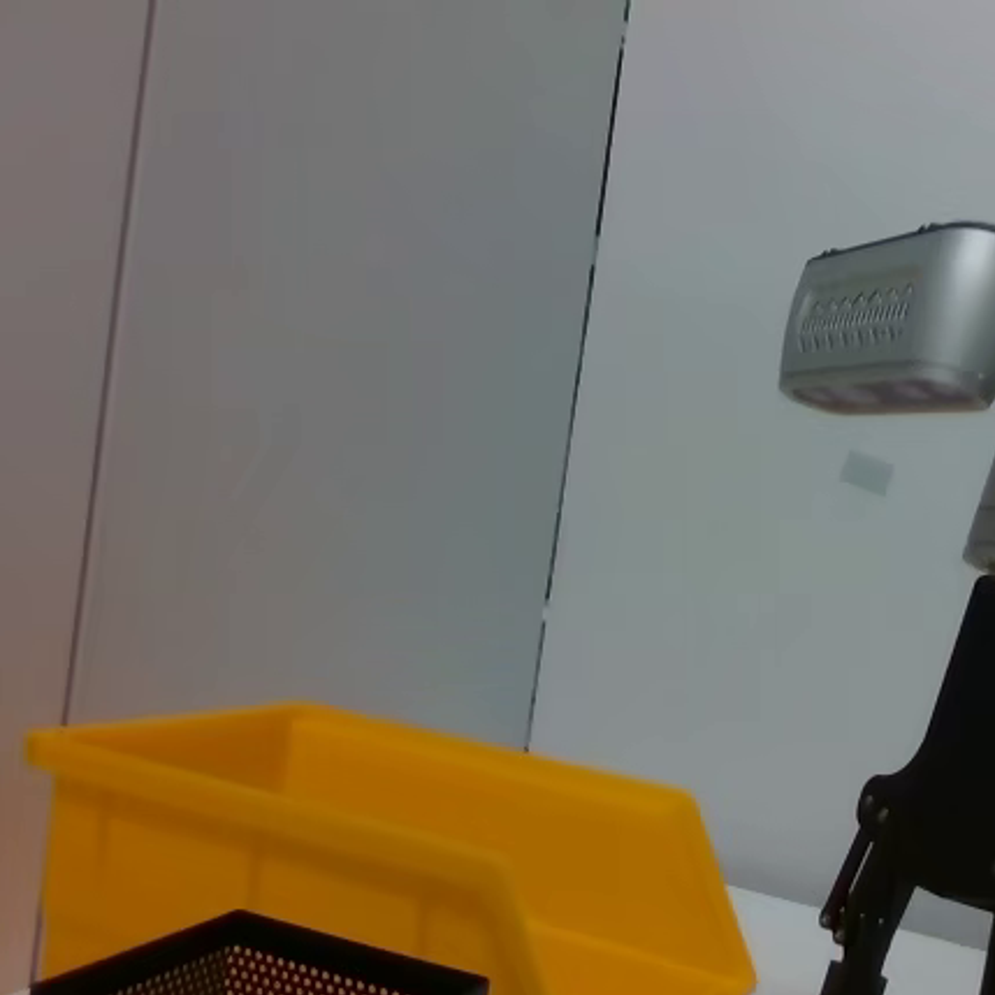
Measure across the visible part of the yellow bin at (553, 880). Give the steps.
Physical size ≈ 23.9 cm
Edges: (52, 826), (749, 992)
Size in the image = √((749 − 52)² + (992 − 826)²) = 716 px
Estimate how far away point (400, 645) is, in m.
0.77
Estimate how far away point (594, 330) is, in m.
0.93
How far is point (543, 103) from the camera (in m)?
0.84
